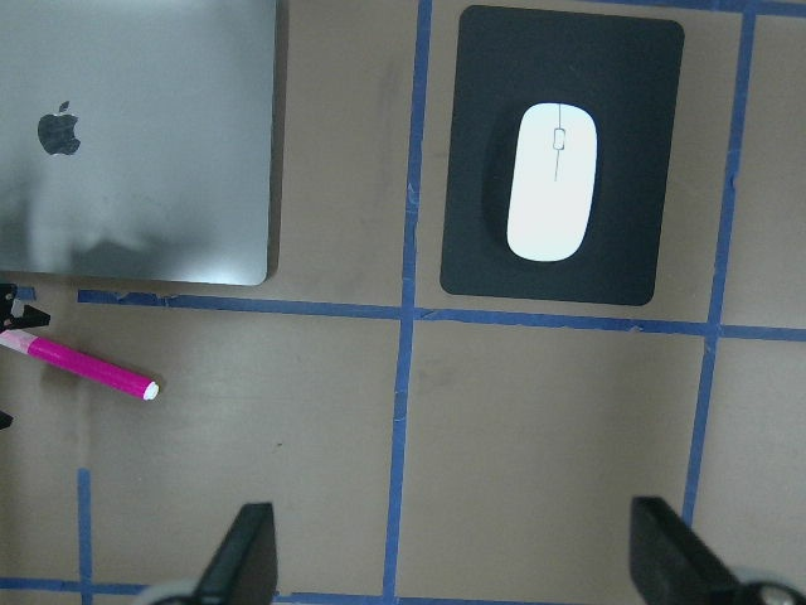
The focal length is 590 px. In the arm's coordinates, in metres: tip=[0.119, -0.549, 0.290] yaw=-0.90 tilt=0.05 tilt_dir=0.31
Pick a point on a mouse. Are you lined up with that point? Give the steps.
Mouse: pixel (556, 151)
Spot straight below the gripper: (415, 353)
Gap right in the image ≈ 0.101 m
Gap up in the image ≈ 0.146 m
Image right, in the arm's axes = (cos(yaw), sin(yaw)) = (cos(-0.90), sin(-0.90)) = (0.622, -0.783)
Image up, in the arm's axes = (-sin(yaw), cos(yaw)) = (0.783, 0.622)
Move = gap right × image right + gap up × image up = 0.101 × (0.622, -0.783) + 0.146 × (0.783, 0.622) = (0.177, 0.012) m
New position = tip + move = (0.119, -0.549) + (0.177, 0.012) = (0.296, -0.537) m
Length of the move = √(0.177² + 0.012²) = 0.177 m
Lined up (within 0.02 m)? 0.177 ≥ 0.02, so no
